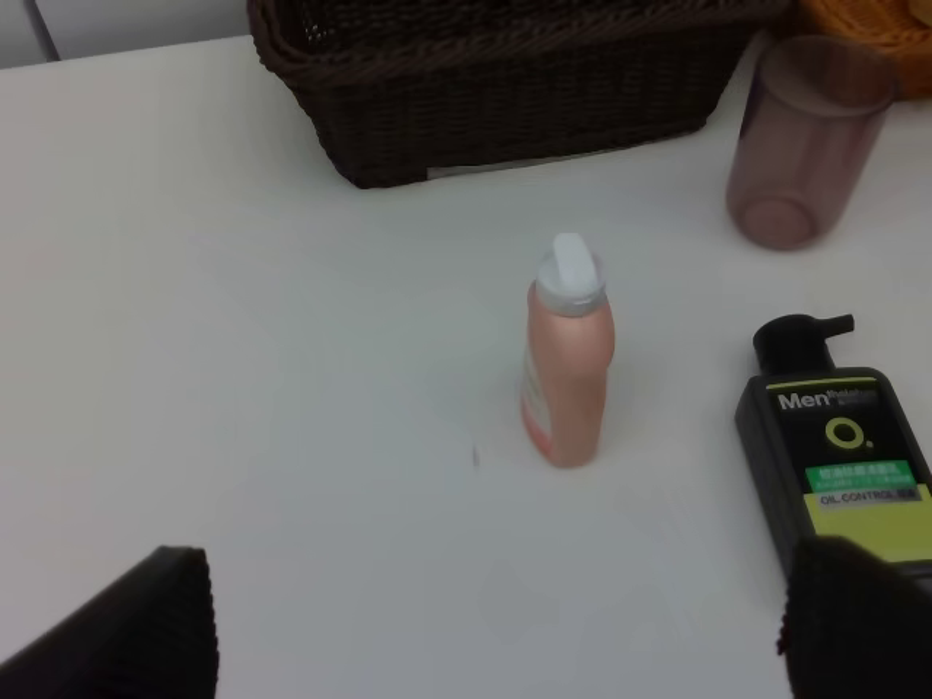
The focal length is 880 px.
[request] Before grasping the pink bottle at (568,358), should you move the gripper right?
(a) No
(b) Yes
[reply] b
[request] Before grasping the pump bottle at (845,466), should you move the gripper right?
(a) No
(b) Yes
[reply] b
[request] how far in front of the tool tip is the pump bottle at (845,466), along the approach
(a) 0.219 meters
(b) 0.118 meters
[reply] a
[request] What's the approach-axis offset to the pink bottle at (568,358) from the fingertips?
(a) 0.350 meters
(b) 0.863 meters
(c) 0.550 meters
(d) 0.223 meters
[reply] d
